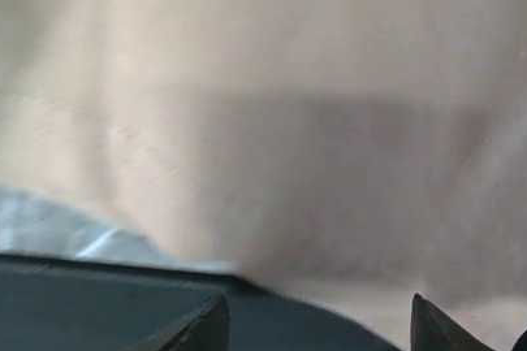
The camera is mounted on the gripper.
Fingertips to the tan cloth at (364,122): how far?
Approx. 6.0 centimetres.
